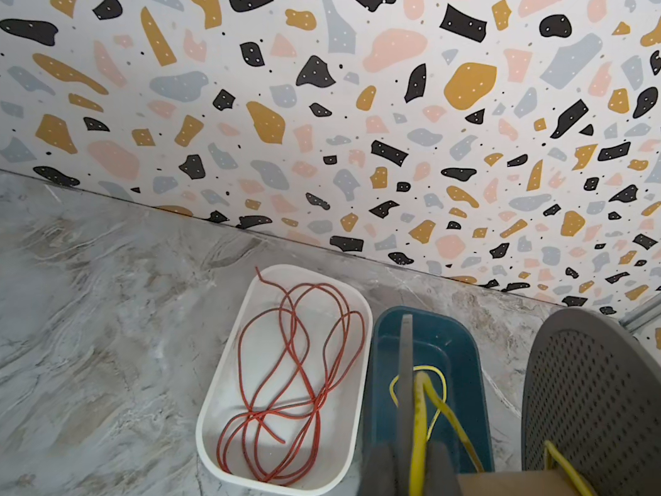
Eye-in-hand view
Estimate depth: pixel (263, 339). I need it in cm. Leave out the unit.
58.4
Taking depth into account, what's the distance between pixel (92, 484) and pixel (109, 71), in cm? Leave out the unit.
39.3
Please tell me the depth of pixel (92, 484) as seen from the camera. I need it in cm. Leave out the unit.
46.9
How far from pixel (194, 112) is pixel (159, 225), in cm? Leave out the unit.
17.0
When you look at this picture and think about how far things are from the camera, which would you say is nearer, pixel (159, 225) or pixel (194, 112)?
pixel (194, 112)
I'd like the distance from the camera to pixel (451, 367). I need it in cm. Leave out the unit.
63.0
